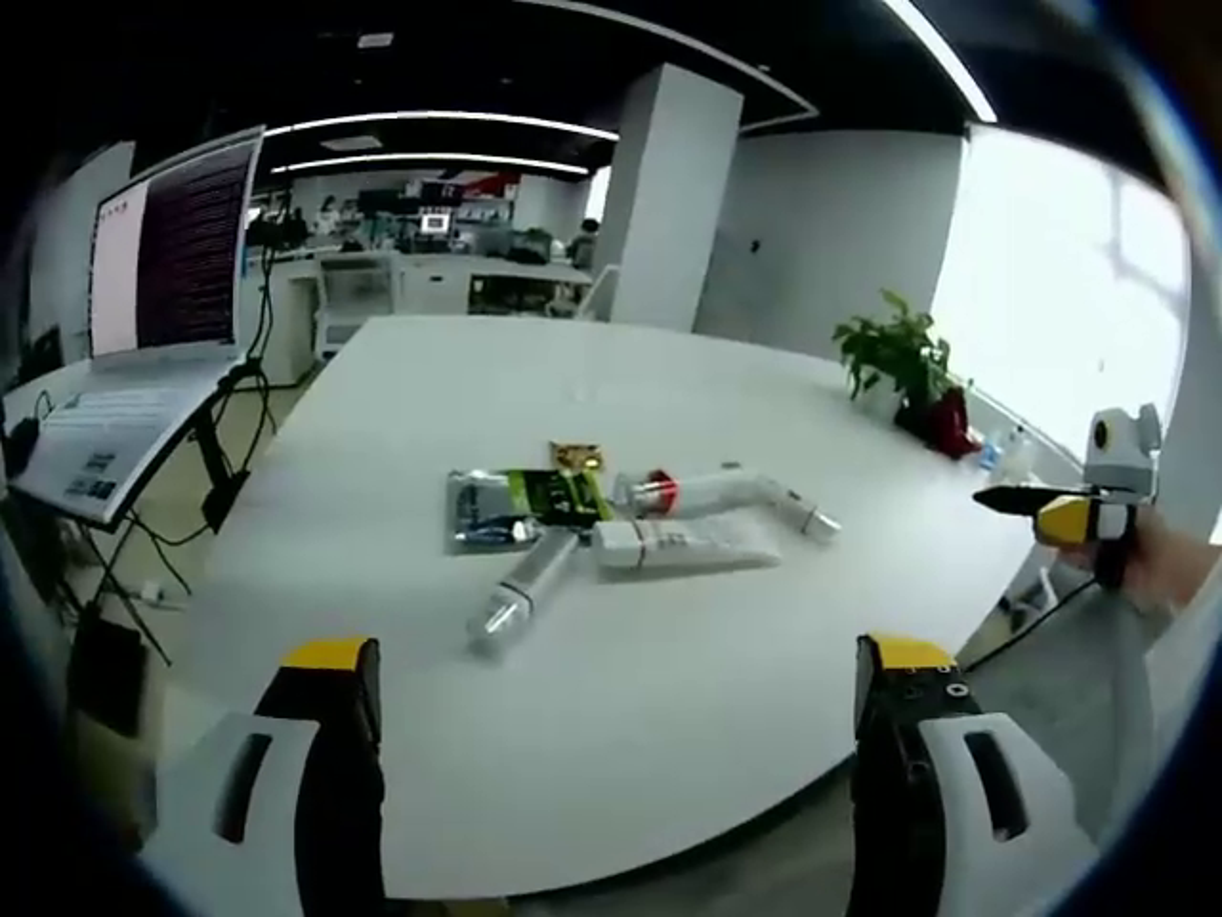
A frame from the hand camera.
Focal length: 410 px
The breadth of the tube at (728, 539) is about 0.04 m.
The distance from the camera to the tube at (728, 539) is 0.39 m.
